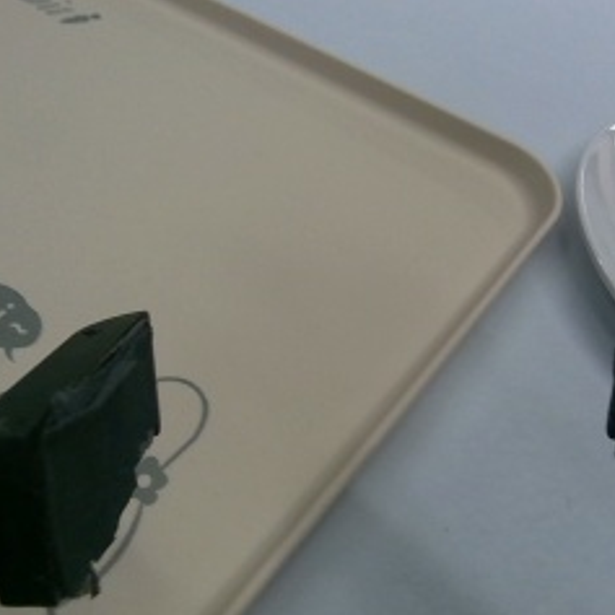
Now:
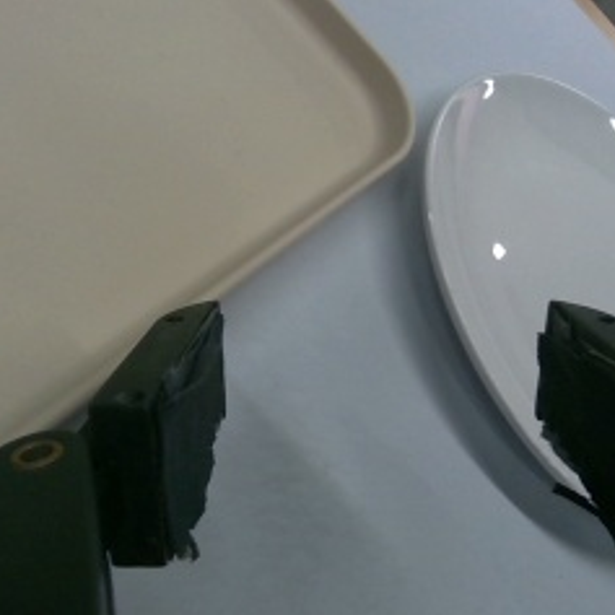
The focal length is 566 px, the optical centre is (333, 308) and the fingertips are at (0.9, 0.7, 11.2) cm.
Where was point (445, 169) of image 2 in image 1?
[599, 215]
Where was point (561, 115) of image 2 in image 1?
out of view
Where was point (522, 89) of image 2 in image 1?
out of view
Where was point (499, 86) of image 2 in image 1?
out of view
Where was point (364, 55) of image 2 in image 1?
[496, 146]
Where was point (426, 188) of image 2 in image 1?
[587, 236]
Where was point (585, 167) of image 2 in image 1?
out of view
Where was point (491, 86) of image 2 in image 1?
out of view
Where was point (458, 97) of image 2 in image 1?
[592, 150]
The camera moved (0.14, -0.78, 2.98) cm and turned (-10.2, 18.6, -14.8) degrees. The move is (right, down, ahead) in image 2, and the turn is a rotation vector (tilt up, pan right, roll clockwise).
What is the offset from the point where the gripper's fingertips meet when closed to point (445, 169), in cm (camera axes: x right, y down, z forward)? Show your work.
Same point in image 1: (599, 215)
Lens distortion: small, but there's too little parallax to triangulate reliably
Depth ≈ 19.9 cm
Right of the camera = (x - centre x) * depth / focal length = (445 - 333) * 19.9 / 566 = 3.9 cm
Down from the camera = (y - centre y) * depth / focal length = (169 - 308) * 19.9 / 566 = -4.9 cm
Offset = (right, down, depth) - fingertips = (3.9, -4.9, 19.9) - (0.9, 0.7, 11.2) = (3.0, -5.6, 8.7) cm
Between the fingers? no
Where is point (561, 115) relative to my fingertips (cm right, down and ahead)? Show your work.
Same point in image 1: out of view, so can't triangulate
Depth ≈ 25.4 cm
Right of the camera = (x - centre x) * depth / focal length = (561 - 333) * 25.4 / 566 = 10.2 cm
Down from the camera = (y - centre y) * depth / focal length = (115 - 308) * 25.4 / 566 = -8.7 cm
Offset = (right, down, depth) - fingertips = (10.2, -8.7, 25.4) - (0.9, 0.7, 11.2) = (9.3, -9.4, 14.2) cm
Between the fingers? no
